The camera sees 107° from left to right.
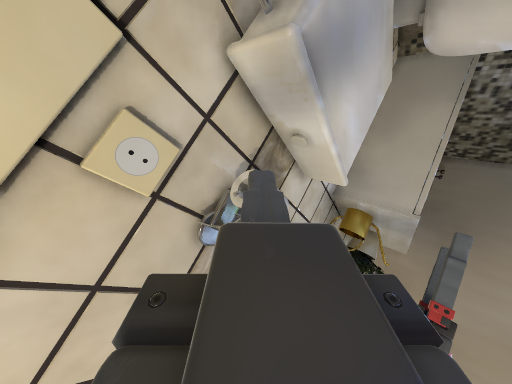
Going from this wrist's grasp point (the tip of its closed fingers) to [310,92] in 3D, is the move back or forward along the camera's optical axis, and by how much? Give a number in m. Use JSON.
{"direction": "forward", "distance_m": 0.121}

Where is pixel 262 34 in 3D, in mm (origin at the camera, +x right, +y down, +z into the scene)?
(9, -207, 253)

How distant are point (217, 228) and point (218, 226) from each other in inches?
0.49

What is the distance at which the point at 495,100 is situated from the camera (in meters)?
0.920

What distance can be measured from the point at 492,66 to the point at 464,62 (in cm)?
16.6

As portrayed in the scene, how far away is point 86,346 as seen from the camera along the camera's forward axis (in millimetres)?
280

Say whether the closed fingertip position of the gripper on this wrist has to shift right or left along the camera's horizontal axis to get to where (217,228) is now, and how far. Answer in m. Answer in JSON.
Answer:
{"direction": "left", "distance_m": 0.068}

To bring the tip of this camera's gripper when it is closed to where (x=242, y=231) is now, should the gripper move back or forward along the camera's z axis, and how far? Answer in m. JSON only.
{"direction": "back", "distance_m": 0.121}

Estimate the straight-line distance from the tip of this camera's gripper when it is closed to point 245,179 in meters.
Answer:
0.170

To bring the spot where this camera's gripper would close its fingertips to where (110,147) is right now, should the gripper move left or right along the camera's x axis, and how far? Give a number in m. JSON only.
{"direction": "left", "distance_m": 0.177}

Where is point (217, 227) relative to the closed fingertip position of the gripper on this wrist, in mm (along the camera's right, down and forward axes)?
(-67, 69, 142)

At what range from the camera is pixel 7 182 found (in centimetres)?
18.7

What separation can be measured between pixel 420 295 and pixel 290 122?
4.526 ft

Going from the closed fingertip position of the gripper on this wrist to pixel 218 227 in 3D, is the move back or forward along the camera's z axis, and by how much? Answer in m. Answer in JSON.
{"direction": "forward", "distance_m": 0.142}

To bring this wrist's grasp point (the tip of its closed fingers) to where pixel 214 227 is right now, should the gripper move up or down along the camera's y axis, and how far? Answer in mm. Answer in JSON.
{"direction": "down", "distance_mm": 69}

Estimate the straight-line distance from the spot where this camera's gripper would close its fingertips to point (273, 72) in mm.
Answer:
208

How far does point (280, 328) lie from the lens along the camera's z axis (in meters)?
0.029

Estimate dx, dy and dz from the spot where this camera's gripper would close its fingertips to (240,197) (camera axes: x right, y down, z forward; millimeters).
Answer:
(-31, 21, 159)

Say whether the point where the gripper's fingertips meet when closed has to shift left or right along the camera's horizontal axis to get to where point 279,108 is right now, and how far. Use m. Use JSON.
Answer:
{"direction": "right", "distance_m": 0.039}

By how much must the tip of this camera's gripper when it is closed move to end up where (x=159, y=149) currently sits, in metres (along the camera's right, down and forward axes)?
(-0.139, -0.048, 0.099)
